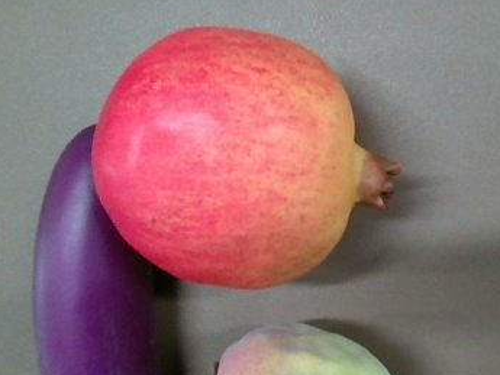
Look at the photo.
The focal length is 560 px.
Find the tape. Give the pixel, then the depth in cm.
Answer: I can't tell, because I don't see any tape.
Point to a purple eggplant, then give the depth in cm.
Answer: <94, 306>, 18 cm
